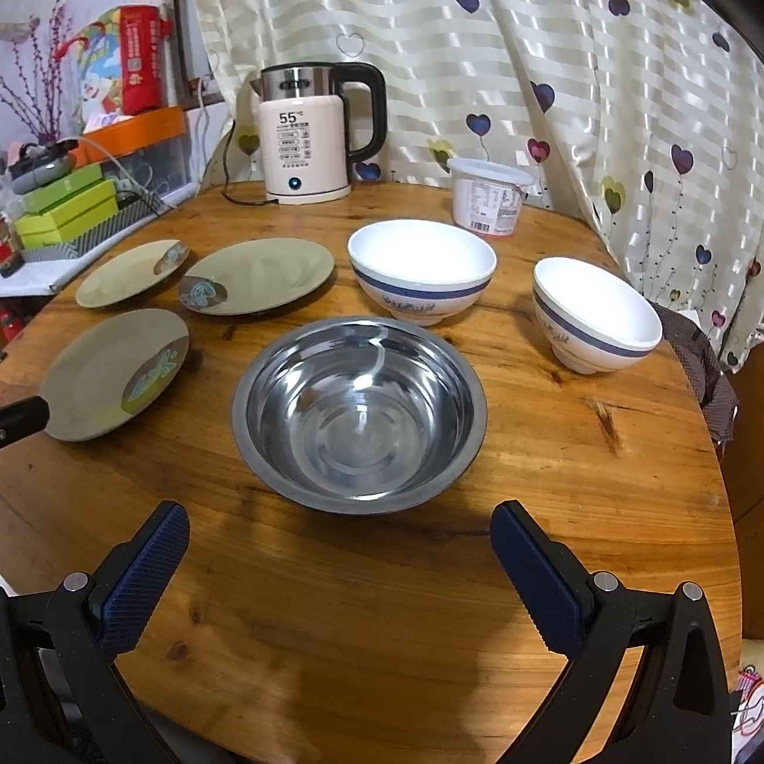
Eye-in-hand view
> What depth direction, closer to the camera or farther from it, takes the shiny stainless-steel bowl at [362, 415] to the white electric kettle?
farther
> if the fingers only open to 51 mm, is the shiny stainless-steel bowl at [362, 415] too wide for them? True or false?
true
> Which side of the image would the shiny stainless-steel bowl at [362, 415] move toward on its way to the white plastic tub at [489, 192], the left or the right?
right
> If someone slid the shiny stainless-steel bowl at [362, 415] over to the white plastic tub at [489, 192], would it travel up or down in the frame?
up
